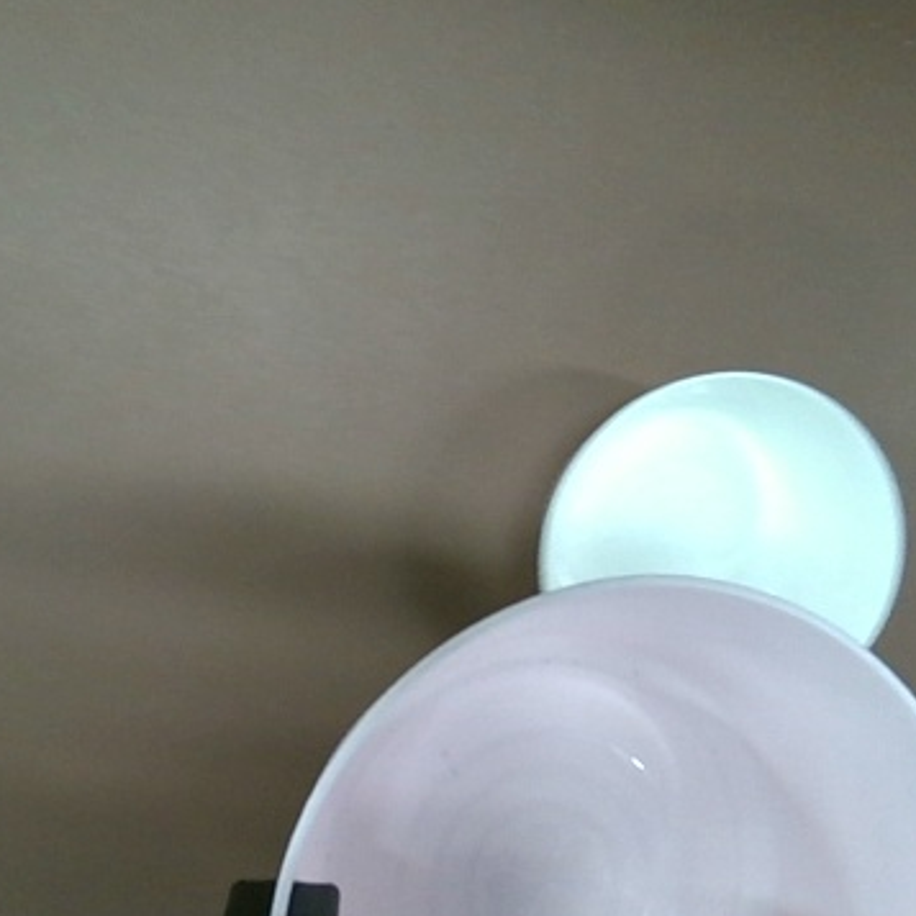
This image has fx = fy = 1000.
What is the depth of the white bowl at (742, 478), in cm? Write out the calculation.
Real span ≈ 12.0 cm
Edge pixels: (568, 467), (902, 523)
Apparent span = √((902 − 568)² + (523 − 467)²) = 339 px
Distance = focal length × real span ÷ apparent span = 1000 × 12.0 ÷ 339 = 35.4 cm
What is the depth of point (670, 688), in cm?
17.7
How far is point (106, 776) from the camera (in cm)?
36.7
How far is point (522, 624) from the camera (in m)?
0.153
